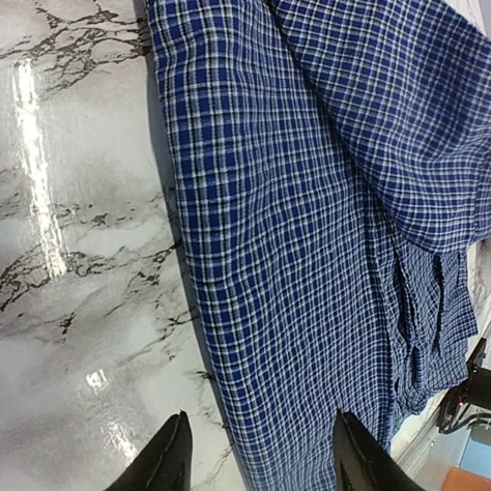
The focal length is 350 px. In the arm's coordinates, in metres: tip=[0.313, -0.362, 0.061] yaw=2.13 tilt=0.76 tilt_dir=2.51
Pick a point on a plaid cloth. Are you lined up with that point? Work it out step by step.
Plaid cloth: pixel (354, 136)
Spot straight below the gripper: (176, 368)
Error right in the picture: about 0.083 m
Error up in the picture: about 0.093 m
Picture right, in the arm's axes = (cos(yaw), sin(yaw)) = (cos(2.13), sin(2.13)) = (-0.531, 0.848)
Picture up, in the arm's axes = (-sin(yaw), cos(yaw)) = (-0.848, -0.531)
Move = error right * picture right + error up * picture up = 0.083 * (-0.531, 0.848) + 0.093 * (-0.848, -0.531) = (-0.123, 0.021) m
Target = tip + move = (0.313, -0.362) + (-0.123, 0.021) = (0.190, -0.341) m
Distance to move = sqrt((-0.123)^2 + 0.021^2) = 0.125 m
Lined up (within 0.02 m)? 0.125 >= 0.02, so no
